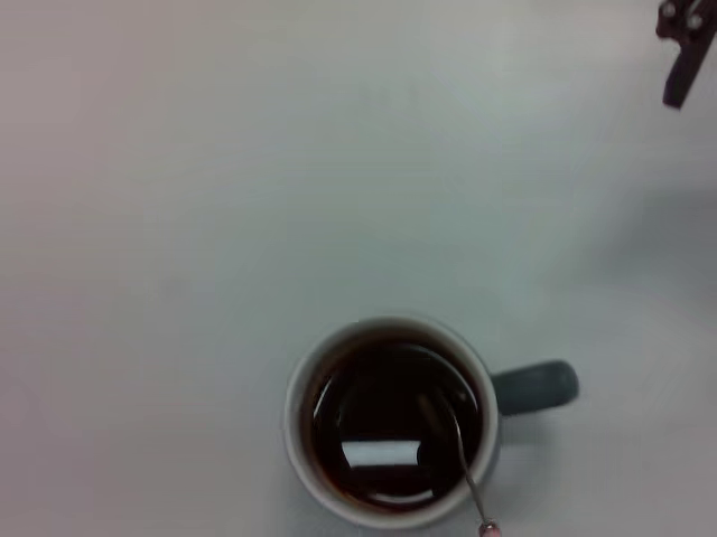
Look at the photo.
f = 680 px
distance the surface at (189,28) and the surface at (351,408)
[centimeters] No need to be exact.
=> 24
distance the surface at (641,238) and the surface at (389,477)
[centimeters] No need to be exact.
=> 17
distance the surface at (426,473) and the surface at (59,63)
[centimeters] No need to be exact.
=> 31
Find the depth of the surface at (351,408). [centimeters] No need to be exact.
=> 32
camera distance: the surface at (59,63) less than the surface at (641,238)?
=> Nope.
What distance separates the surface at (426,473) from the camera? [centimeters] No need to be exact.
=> 30
